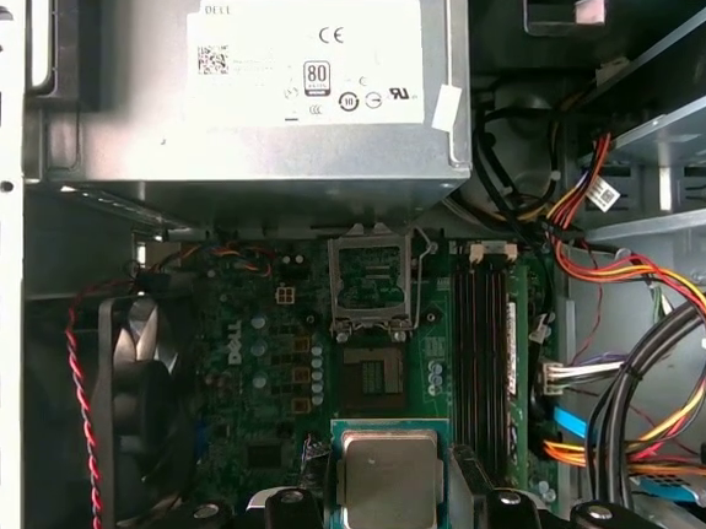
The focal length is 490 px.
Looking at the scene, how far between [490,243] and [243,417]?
18.8cm

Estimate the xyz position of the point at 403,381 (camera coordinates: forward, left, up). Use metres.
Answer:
(0.301, -0.031, -0.073)

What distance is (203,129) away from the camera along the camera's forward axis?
0.532 feet

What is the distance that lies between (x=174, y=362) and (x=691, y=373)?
1.096ft

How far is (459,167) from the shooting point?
0.164 m

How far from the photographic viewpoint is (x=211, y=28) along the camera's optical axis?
16.3cm

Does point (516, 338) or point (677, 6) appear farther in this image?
point (516, 338)

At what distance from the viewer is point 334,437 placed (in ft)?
0.504

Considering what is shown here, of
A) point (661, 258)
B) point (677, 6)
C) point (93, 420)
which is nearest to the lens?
point (93, 420)

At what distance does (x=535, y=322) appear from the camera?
292 mm

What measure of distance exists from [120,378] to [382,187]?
125 mm

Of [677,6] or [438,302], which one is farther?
[438,302]

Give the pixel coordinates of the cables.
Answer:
(624, 370)

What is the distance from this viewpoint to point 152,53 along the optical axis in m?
0.162

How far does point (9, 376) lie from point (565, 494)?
30.8 cm

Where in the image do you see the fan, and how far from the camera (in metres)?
[141,399], 0.188 metres

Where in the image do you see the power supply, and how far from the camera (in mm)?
(267, 92), 163 mm

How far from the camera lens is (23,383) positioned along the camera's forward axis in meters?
0.144

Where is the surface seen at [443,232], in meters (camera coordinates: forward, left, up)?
(0.315, -0.059, 0.021)

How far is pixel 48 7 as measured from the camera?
0.491ft
